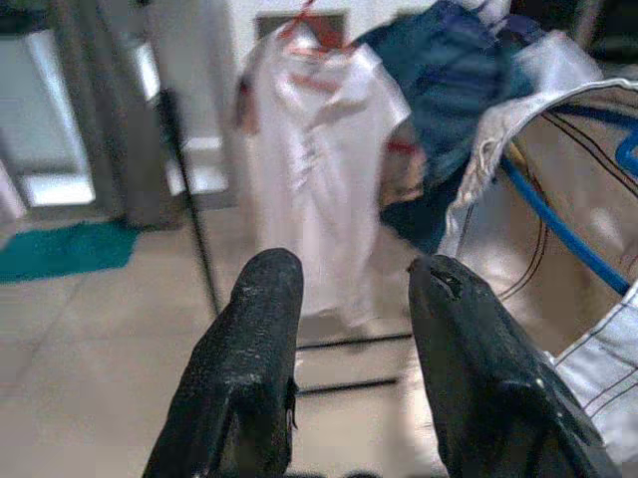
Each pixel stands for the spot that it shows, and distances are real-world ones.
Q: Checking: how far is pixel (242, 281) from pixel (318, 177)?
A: The distance is about 63.5 centimetres.
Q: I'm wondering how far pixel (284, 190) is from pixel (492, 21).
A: That's roughly 43.4 centimetres.
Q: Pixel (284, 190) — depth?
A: It's roughly 76.4 centimetres from the lens.
